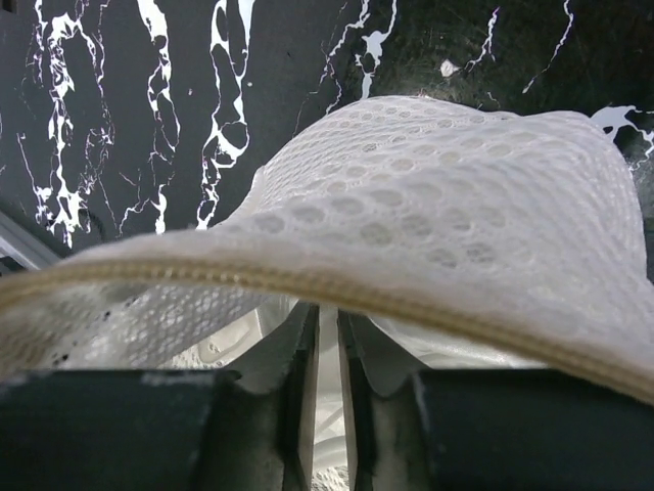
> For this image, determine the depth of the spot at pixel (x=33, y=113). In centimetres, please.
I'd estimate 28.0 centimetres.
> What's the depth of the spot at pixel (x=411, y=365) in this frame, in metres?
Somewhere near 0.082 metres.
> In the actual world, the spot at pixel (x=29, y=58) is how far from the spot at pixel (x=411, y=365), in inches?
12.7 inches
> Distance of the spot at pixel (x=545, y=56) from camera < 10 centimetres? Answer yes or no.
No
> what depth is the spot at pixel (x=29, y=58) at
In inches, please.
Close to 10.5 inches.
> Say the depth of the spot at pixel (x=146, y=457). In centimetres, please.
About 3.5 centimetres from the camera.
